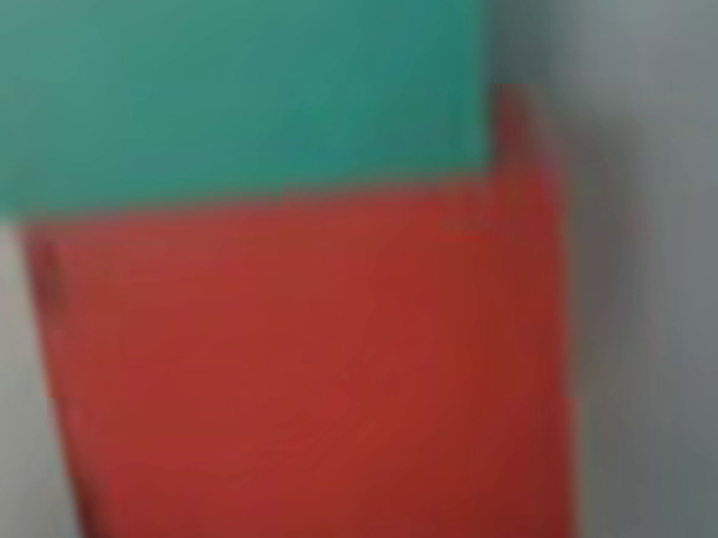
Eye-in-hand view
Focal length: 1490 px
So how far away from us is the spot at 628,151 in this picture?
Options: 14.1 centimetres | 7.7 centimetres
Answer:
14.1 centimetres
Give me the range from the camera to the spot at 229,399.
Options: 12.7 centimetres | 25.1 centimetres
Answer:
12.7 centimetres
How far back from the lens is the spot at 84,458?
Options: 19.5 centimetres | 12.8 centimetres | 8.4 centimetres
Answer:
12.8 centimetres
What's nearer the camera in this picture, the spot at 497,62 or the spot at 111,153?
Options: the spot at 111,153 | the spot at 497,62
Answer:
the spot at 111,153
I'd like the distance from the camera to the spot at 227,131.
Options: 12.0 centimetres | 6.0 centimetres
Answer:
12.0 centimetres
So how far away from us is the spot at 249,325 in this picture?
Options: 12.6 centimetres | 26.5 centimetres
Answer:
12.6 centimetres
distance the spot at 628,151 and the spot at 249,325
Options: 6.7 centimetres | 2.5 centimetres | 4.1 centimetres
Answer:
4.1 centimetres
